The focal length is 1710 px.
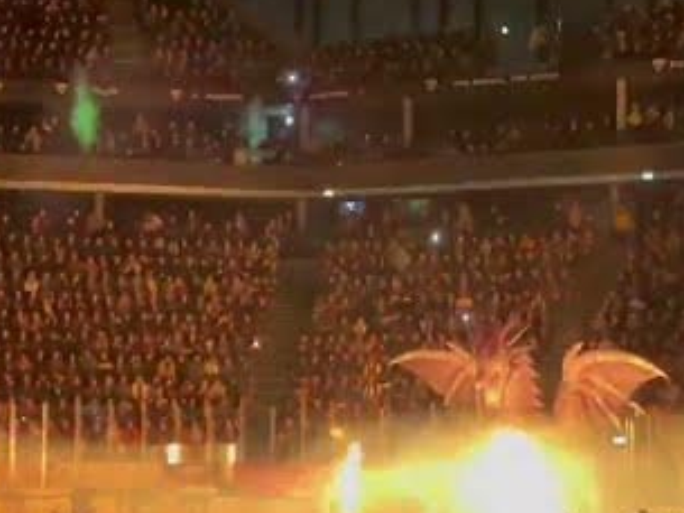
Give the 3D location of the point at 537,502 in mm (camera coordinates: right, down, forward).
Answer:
(3181, 4023, 27865)

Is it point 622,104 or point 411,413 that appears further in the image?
point 622,104

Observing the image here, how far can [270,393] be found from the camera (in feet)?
121

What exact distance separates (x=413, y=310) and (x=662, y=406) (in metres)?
7.25

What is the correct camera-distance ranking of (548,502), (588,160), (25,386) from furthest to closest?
(588,160) → (25,386) → (548,502)

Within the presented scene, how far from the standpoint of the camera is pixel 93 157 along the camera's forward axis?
4150 cm

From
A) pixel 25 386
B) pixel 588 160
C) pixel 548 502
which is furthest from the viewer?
pixel 588 160

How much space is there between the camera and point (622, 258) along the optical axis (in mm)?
36479

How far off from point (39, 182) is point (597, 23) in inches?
579

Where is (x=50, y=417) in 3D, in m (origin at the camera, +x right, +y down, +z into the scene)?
(-5.29, 2.93, 30.80)

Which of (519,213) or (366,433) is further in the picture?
(519,213)

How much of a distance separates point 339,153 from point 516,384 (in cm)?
1550

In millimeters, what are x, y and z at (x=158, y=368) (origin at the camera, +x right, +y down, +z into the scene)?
(-3798, 2315, 35165)

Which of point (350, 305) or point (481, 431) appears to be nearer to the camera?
point (481, 431)

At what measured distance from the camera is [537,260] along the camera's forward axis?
36.2 m

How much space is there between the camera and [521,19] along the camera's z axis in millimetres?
46783

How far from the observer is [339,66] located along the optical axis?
45443 millimetres

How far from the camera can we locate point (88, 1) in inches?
1796

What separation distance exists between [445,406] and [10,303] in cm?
988

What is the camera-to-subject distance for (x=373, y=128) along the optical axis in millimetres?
46013

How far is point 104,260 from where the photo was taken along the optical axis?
37.7 meters

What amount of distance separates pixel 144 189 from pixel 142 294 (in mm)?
5807

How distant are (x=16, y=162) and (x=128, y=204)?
4.22 m
